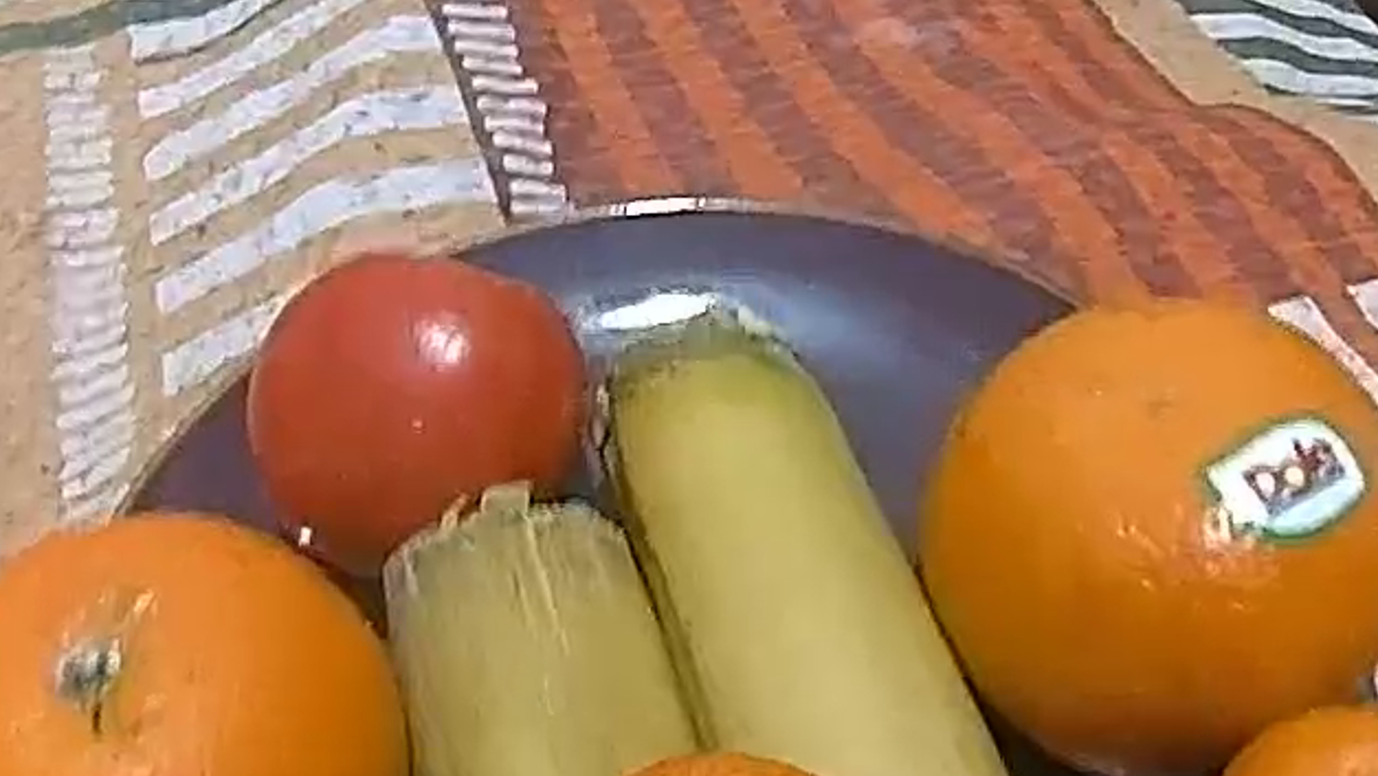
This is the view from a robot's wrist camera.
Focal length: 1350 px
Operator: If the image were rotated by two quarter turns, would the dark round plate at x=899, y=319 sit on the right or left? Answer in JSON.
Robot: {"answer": "left"}
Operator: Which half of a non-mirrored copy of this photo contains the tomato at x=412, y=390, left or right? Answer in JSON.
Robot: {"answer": "left"}
